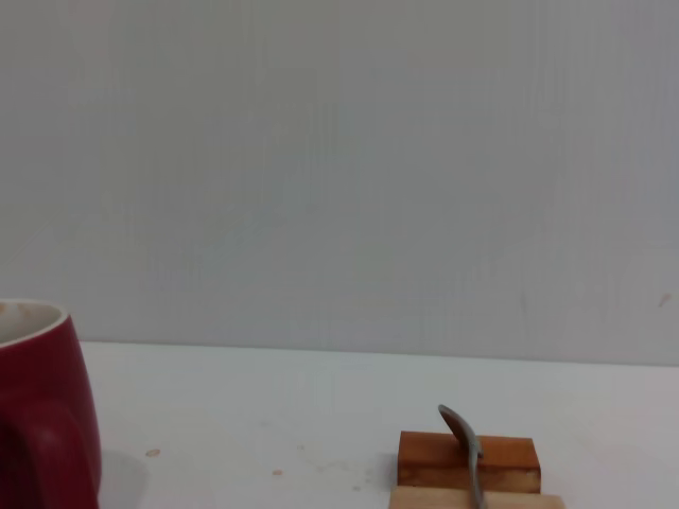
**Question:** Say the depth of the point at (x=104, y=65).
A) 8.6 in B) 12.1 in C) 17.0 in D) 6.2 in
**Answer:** C) 17.0 in

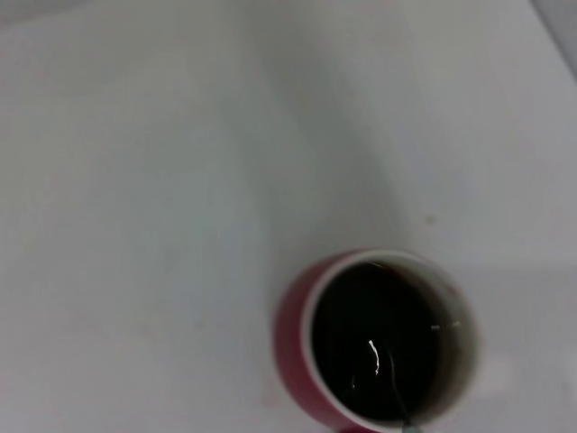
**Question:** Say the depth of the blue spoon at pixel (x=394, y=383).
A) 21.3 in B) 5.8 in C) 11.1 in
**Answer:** C) 11.1 in

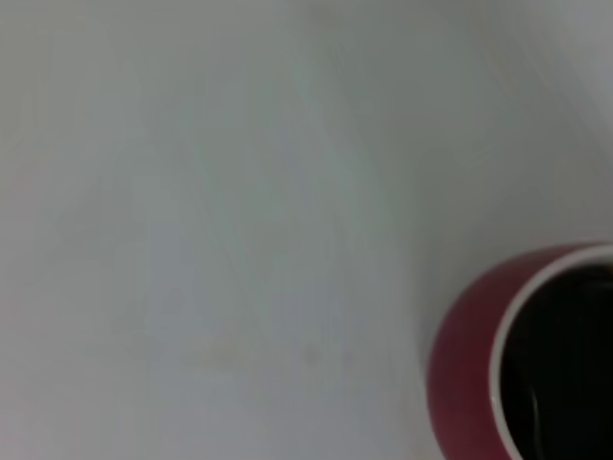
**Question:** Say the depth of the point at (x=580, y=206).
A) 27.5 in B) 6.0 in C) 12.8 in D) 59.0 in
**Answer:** C) 12.8 in

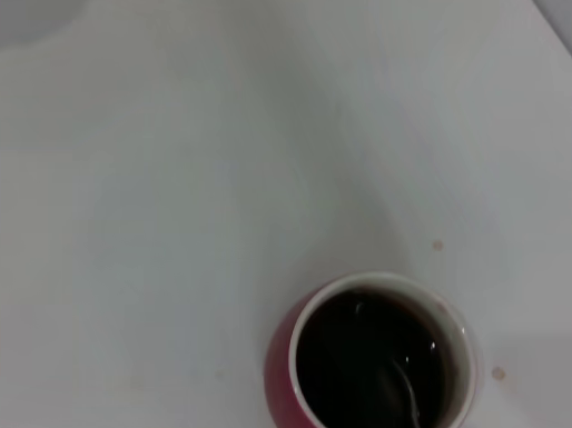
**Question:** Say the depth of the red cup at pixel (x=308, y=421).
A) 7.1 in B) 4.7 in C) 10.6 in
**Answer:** C) 10.6 in

